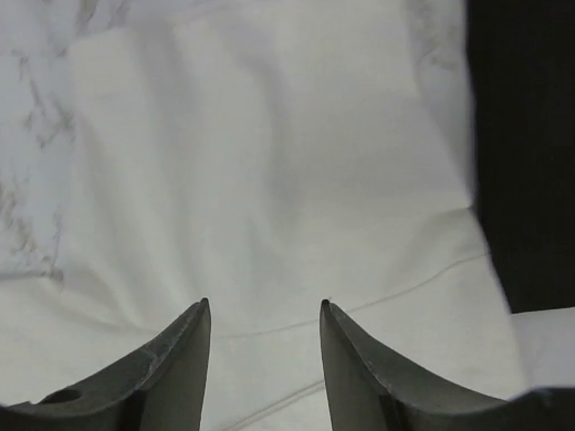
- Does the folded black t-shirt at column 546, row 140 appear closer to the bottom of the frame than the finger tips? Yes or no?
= no
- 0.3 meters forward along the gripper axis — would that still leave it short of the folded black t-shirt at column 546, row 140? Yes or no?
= no
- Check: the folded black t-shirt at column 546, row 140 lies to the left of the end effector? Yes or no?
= no
